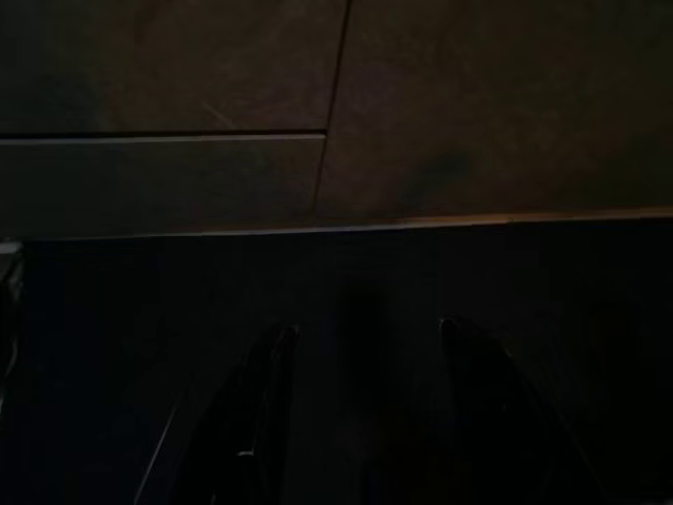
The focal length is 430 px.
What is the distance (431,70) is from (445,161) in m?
0.17

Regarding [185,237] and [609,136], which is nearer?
[609,136]

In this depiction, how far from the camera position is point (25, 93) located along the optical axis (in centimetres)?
33.7

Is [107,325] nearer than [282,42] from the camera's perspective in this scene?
No

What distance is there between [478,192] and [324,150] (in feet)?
0.86

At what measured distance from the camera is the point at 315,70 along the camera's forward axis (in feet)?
1.12

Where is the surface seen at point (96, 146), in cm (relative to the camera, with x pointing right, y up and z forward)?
(-23.5, 10.4, 41.3)

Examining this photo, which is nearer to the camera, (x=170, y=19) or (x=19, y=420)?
(x=170, y=19)

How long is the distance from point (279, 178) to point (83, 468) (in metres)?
0.52

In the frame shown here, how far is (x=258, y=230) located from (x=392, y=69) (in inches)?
16.83

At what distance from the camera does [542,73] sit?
366 millimetres

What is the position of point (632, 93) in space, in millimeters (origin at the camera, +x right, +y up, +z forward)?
(289, 155, 405)

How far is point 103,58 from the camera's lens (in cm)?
31.0

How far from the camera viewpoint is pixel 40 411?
25.32 inches

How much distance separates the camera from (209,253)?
73.8 cm

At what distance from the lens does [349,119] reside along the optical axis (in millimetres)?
409

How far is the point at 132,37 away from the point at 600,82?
0.40m

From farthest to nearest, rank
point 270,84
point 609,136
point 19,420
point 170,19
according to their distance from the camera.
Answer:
point 19,420, point 609,136, point 270,84, point 170,19

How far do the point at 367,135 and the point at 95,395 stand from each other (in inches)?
22.70

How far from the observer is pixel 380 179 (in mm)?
540

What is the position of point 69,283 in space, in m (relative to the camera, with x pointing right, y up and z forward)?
(-0.444, -0.051, 0.702)

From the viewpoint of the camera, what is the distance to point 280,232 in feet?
2.42

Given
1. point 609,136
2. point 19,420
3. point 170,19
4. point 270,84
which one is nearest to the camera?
point 170,19
